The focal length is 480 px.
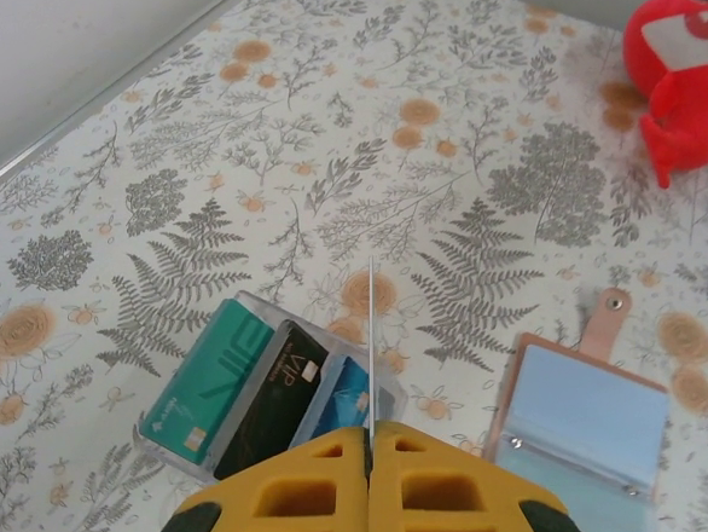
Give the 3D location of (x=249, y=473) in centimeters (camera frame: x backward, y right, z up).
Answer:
(-7.2, -1.6, -3.2)

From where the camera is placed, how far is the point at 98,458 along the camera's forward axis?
0.296 m

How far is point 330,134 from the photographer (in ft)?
1.504

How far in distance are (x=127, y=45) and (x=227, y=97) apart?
0.166 meters

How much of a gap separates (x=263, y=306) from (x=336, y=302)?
8.1 cm

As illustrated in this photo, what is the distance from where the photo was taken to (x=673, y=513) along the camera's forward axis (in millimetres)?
284

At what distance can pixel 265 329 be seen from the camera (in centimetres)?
29.0

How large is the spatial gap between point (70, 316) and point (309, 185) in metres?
0.214

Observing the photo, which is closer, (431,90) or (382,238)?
(382,238)

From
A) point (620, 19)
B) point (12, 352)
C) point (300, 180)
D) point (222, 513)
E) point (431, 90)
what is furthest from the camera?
point (620, 19)

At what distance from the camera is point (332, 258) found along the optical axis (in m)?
0.382

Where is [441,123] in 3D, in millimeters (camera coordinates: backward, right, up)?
(-470, 87, 140)

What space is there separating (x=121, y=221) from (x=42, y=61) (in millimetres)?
215

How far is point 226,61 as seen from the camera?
0.518 meters

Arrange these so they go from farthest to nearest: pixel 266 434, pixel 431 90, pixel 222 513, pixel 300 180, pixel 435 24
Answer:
pixel 435 24, pixel 431 90, pixel 300 180, pixel 266 434, pixel 222 513

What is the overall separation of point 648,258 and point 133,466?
414 millimetres

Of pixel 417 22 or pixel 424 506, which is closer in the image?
pixel 424 506

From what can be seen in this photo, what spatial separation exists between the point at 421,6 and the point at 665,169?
352 millimetres

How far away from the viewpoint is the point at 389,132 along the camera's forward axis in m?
0.462

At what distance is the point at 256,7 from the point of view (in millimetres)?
576

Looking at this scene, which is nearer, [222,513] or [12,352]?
[222,513]

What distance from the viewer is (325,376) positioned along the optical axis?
27.7 cm

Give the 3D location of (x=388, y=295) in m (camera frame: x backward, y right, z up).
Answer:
(-0.364, 0.026, -0.023)
